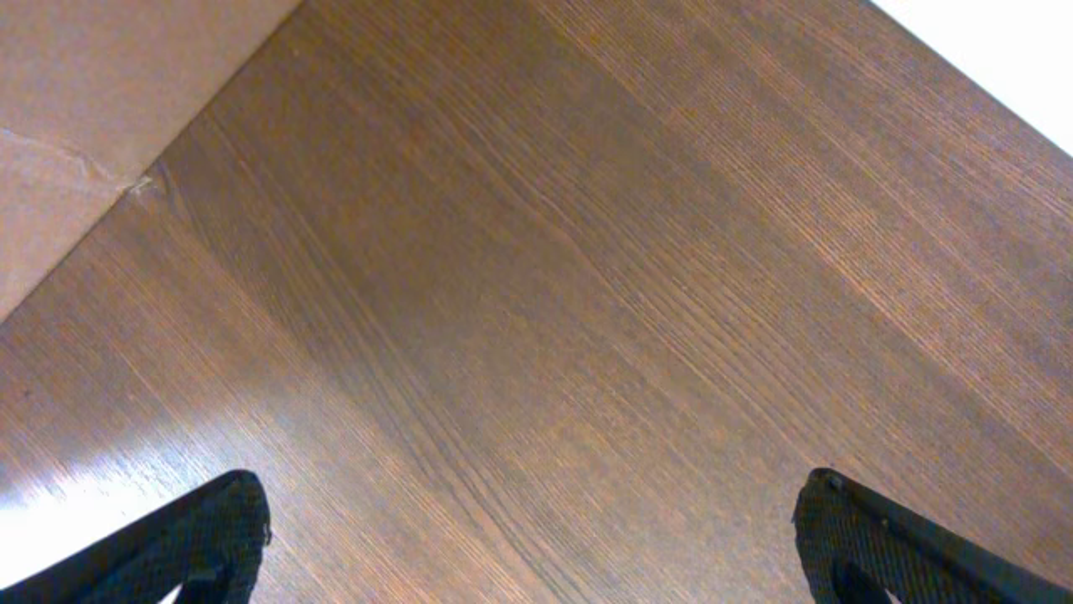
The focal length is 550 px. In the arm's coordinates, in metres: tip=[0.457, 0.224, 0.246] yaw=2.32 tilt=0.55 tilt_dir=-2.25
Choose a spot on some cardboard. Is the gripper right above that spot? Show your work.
Cardboard: pixel (118, 66)
Where the gripper would land: (571, 392)
Gap right in the picture ≈ -0.277 m
Gap up in the picture ≈ 0.198 m
Picture right, in the arm's axes = (cos(yaw), sin(yaw)) = (cos(2.32), sin(2.32)) = (-0.681, 0.732)
Picture up, in the arm's axes = (-sin(yaw), cos(yaw)) = (-0.732, -0.681)
Move = gap right × picture right + gap up × picture up = -0.277 × (-0.681, 0.732) + 0.198 × (-0.732, -0.681) = (0.044, -0.338) m
New position = tip + move = (0.457, 0.224) + (0.044, -0.338) = (0.501, -0.114) m
Distance to move = √(0.044² + (-0.338)²) = 0.341 m
Lined up (within 0.02 m)? 0.341 ≥ 0.02, so no
